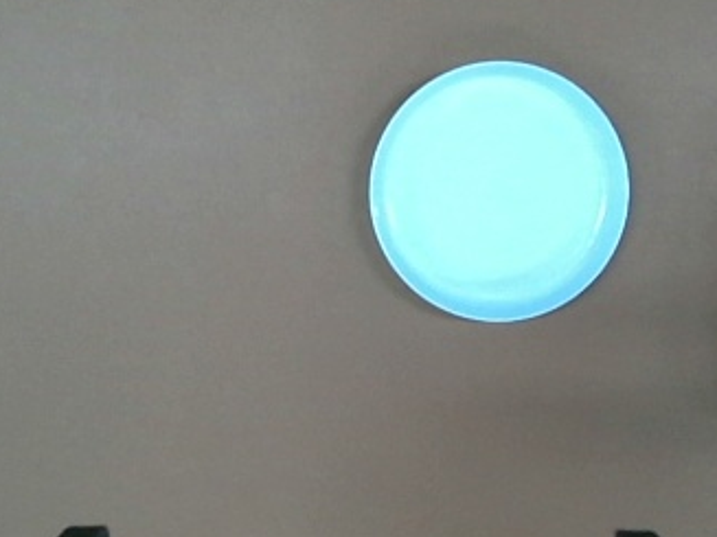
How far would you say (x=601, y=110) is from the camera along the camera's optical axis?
600 millimetres

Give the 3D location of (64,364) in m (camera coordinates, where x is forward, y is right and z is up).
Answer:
(0.645, -0.217, -0.071)

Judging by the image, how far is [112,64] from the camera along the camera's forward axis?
62.2 cm

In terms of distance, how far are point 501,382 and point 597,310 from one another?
3.55 inches

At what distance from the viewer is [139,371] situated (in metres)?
0.643

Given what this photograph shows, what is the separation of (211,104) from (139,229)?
0.106 meters

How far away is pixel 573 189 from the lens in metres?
0.611

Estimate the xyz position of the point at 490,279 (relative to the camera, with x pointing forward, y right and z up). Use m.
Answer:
(0.621, 0.097, -0.008)

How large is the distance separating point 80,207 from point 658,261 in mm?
428

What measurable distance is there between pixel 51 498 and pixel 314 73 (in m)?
0.374

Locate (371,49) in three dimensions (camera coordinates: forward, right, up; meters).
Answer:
(0.613, 0.010, 0.159)

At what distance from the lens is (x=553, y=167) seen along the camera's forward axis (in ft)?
2.002

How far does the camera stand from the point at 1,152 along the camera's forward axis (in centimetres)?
63.1

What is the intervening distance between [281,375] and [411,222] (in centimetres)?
14.9

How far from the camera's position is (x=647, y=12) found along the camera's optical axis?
603mm

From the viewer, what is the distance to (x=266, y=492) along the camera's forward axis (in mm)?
648

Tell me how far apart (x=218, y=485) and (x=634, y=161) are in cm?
39.4

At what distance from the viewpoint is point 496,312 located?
2.016 feet
